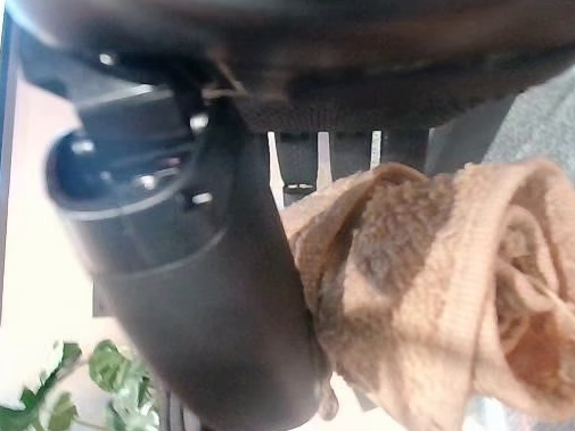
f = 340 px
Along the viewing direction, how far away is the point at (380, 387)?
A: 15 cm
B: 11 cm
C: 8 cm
C
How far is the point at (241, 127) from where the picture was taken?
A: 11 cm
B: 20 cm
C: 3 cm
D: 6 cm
D
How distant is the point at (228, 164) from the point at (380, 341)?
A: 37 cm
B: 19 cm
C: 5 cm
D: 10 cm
C
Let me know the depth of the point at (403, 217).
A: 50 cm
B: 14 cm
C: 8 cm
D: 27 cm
C
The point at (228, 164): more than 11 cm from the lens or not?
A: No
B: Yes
A
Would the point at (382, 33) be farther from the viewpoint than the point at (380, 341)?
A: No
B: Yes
A
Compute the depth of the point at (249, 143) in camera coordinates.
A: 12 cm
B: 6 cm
B
